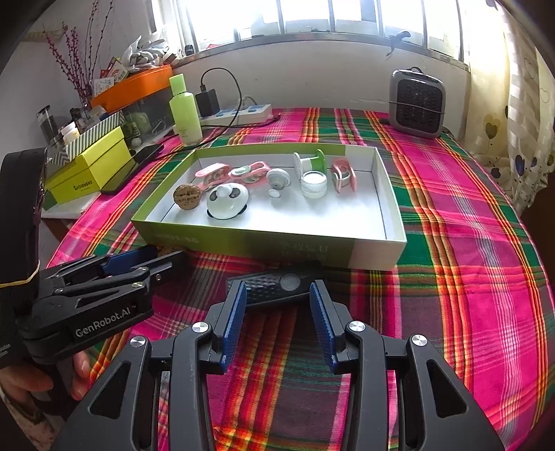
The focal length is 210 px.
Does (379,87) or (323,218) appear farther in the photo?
(379,87)

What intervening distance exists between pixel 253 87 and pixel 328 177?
49.0 cm

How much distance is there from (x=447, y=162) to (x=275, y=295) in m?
0.35

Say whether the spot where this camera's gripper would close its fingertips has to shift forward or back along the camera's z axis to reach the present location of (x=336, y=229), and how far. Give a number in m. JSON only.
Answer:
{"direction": "forward", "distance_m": 0.057}

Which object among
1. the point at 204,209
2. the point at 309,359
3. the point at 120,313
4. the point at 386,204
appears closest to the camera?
the point at 120,313

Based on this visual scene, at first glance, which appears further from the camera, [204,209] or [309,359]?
[204,209]

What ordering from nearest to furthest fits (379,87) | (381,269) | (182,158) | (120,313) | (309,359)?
1. (120,313)
2. (309,359)
3. (381,269)
4. (182,158)
5. (379,87)

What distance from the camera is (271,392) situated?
10.4 centimetres

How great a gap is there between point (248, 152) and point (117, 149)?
382 millimetres

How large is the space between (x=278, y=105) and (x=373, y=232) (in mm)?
548

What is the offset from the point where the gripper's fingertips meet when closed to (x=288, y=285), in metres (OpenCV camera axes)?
(0.007, -0.003, 0.003)

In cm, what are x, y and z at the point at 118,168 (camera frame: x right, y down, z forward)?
(-38.1, -15.7, 39.9)

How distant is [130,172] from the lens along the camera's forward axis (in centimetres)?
33.1

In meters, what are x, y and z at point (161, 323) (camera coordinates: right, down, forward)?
(-0.091, 0.073, 0.143)

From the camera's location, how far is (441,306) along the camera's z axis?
120 millimetres

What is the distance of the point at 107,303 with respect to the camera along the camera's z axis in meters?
0.07

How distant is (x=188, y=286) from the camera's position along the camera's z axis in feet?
0.54

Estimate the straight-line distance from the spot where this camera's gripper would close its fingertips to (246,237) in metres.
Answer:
0.05

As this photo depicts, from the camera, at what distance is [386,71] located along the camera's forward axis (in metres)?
0.41

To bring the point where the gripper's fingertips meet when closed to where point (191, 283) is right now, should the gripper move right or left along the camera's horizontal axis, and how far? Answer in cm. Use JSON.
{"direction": "left", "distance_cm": 7.3}

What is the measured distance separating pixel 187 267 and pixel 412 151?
1.195 feet

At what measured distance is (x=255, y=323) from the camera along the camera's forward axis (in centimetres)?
13.9

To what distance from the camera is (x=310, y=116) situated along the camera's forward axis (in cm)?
42.9

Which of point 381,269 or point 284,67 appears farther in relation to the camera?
point 284,67

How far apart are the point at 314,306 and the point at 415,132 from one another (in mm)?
410

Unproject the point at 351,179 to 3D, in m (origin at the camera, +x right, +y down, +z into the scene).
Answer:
(0.082, -0.058, 0.218)

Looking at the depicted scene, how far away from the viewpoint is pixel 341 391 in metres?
0.10
